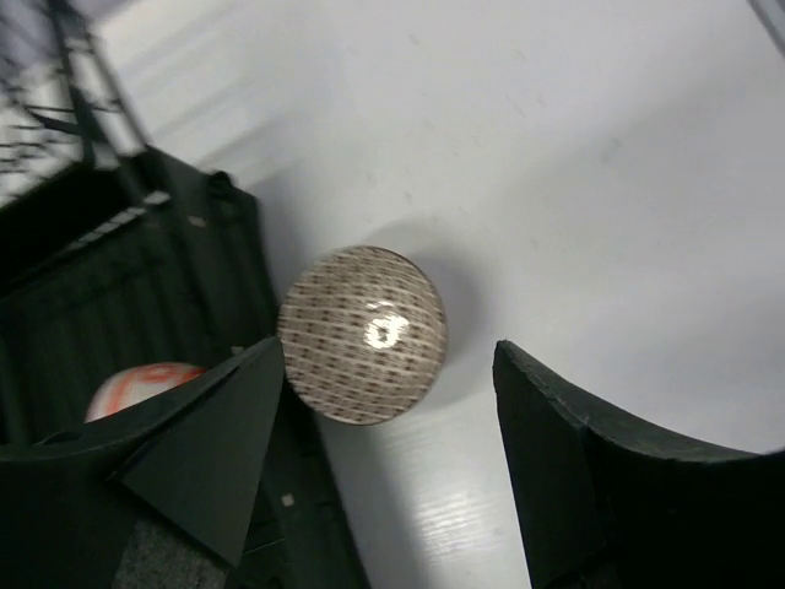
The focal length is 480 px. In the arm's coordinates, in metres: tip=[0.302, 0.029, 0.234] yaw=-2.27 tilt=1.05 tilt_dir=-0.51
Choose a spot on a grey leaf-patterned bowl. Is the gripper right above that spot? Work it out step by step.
Grey leaf-patterned bowl: pixel (361, 322)
Spot straight below the gripper: (490, 358)
Error right in the picture: about -0.091 m
Error up in the picture: about 0.026 m
Picture right, in the arm's axes = (cos(yaw), sin(yaw)) = (cos(-2.27), sin(-2.27)) = (-0.644, -0.765)
Picture up, in the arm's axes = (-sin(yaw), cos(yaw)) = (0.765, -0.644)
Move = error right * picture right + error up * picture up = -0.091 * (-0.644, -0.765) + 0.026 * (0.765, -0.644) = (0.078, 0.053) m
Target = tip + move = (0.302, 0.029) + (0.078, 0.053) = (0.380, 0.082) m
Length of the move = sqrt(0.078^2 + 0.053^2) = 0.094 m
Lined up (within 0.02 m)? 0.094 >= 0.02, so no
